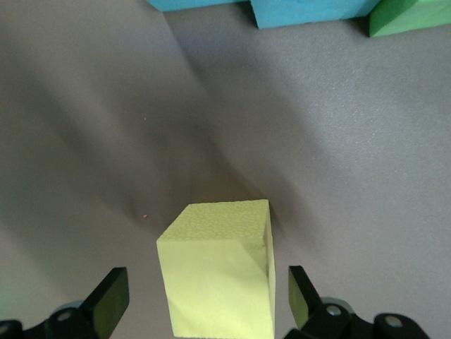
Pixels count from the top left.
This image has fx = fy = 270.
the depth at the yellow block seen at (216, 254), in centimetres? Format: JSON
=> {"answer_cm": 13.5}
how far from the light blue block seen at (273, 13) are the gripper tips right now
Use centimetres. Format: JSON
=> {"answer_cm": 14.8}
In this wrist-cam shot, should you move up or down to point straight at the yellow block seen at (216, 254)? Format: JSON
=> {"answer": "up"}
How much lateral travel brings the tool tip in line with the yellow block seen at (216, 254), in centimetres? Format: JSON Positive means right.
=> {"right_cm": 0.5}
